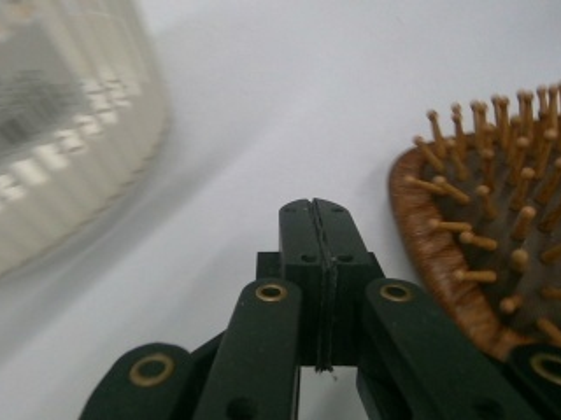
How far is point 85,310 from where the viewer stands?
130mm

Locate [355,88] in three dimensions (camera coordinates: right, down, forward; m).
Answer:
(0.037, -0.060, 0.187)

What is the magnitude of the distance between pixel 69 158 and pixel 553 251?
14.3 cm

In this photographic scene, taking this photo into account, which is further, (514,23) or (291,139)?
(514,23)

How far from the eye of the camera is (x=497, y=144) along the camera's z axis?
0.391ft

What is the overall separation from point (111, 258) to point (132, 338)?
0.04m

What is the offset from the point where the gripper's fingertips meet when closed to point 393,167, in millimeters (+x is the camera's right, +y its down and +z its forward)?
(33, -22, 24)

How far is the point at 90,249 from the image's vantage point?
0.14 meters

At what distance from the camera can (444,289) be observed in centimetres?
10.0

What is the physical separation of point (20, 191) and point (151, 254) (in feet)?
0.16

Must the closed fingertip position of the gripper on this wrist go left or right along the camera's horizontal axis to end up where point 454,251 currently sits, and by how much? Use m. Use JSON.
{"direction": "right", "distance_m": 0.040}

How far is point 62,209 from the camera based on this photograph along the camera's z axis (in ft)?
0.43

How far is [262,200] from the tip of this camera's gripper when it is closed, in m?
0.04

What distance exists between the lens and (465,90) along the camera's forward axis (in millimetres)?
179

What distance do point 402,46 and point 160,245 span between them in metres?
0.16

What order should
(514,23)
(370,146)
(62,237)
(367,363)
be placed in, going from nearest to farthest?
(367,363) < (62,237) < (370,146) < (514,23)

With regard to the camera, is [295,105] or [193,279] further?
[295,105]

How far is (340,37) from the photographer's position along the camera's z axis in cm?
21.5

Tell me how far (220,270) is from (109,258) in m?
0.04

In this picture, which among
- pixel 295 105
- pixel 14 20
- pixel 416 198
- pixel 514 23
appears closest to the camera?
pixel 14 20

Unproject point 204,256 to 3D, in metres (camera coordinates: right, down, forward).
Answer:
(-0.028, 0.017, 0.139)

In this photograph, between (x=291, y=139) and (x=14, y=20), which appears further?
(x=291, y=139)

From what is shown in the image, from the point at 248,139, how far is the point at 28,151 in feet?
0.29

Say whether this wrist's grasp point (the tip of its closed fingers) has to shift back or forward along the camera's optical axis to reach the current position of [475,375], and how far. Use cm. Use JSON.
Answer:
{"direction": "back", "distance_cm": 6.4}

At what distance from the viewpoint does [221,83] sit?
7.91 inches

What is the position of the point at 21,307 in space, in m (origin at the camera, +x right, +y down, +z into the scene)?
(-0.093, 0.035, 0.133)

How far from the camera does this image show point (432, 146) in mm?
133
